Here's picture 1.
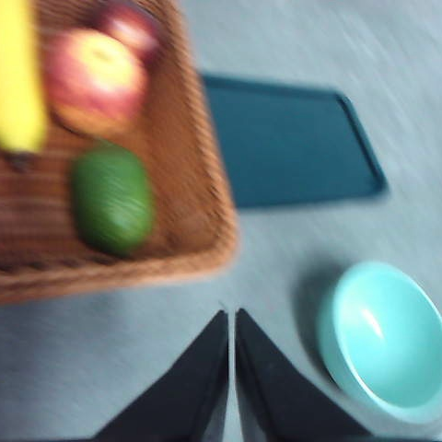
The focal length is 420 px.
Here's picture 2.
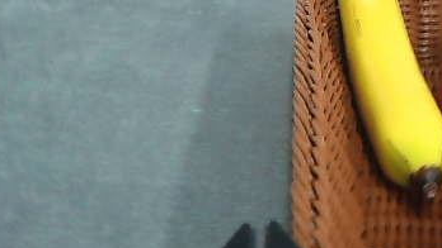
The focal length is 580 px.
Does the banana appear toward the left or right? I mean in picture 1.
left
